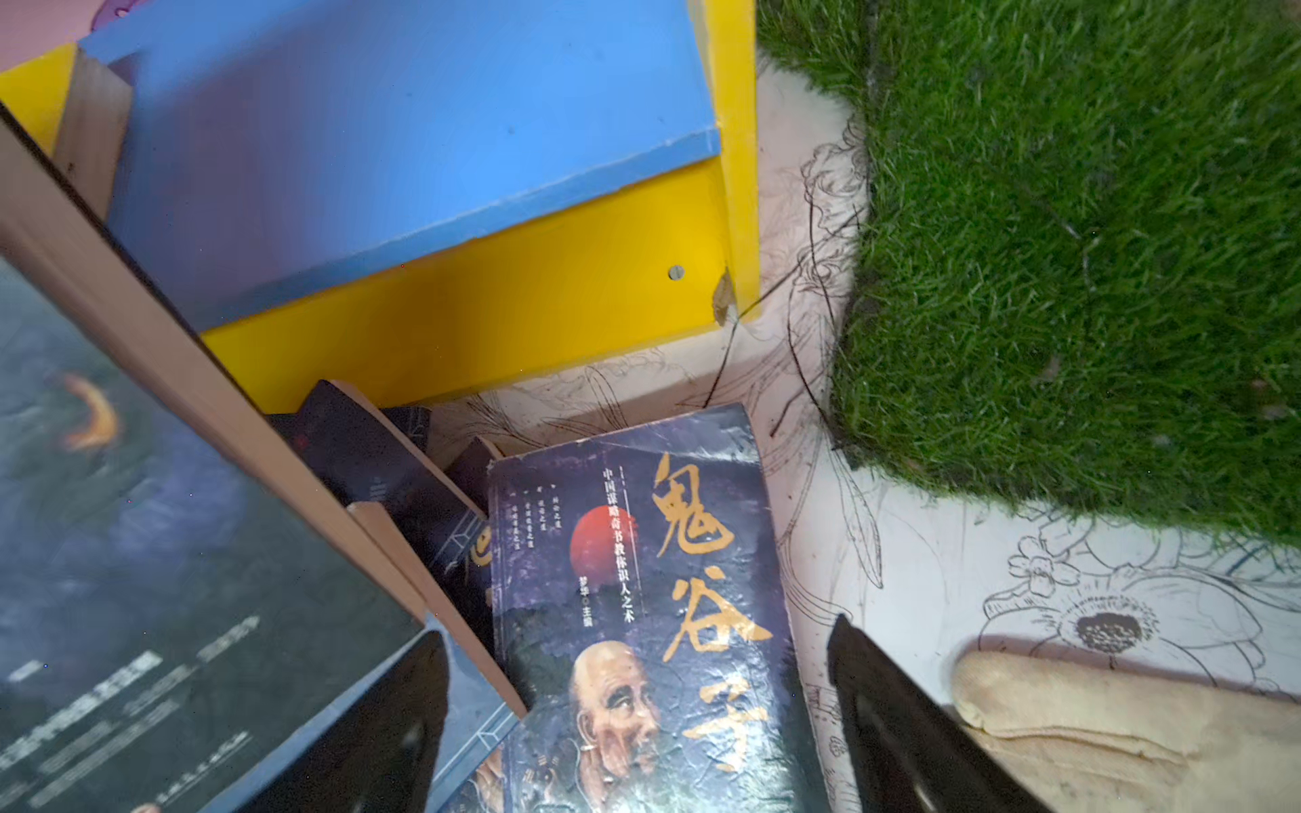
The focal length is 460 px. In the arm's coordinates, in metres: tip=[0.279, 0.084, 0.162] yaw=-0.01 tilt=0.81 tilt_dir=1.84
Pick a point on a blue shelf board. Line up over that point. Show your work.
Blue shelf board: at (345, 137)
Spot straight below the gripper: (714, 604)
Offset right in the picture ≈ -0.126 m
Offset up in the picture ≈ 0.167 m
Picture right, in the arm's axes = (cos(yaw), sin(yaw)) = (cos(-0.01), sin(-0.01)) = (1.000, -0.010)
Picture up, in the arm's axes = (-sin(yaw), cos(yaw)) = (0.010, 1.000)
Move = offset right × picture right + offset up × picture up = -0.126 × (1.000, -0.010) + 0.167 × (0.010, 1.000) = (-0.124, 0.168) m
Goal = tip + move = (0.279, 0.084) + (-0.124, 0.168) = (0.155, 0.252) m
Length of the move = √((-0.124)² + 0.168²) = 0.209 m
Already lined up (within 0.02 m)? 0.209 ≥ 0.02, so no
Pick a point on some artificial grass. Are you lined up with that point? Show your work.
Artificial grass: at (1068, 360)
Spot straight below the gripper: (714, 604)
Offset right in the picture ≈ 0.162 m
Offset up in the picture ≈ 0.100 m
Picture right, in the arm's axes = (cos(yaw), sin(yaw)) = (cos(-0.01), sin(-0.01)) = (1.000, -0.010)
Picture up, in the arm's axes = (-sin(yaw), cos(yaw)) = (0.010, 1.000)
Move = offset right × picture right + offset up × picture up = 0.162 × (1.000, -0.010) + 0.100 × (0.010, 1.000) = (0.163, 0.098) m
Goal = tip + move = (0.279, 0.084) + (0.163, 0.098) = (0.442, 0.182) m
Length of the move = √(0.163² + 0.098²) = 0.190 m
Lined up (within 0.02 m)? 0.190 ≥ 0.02, so no
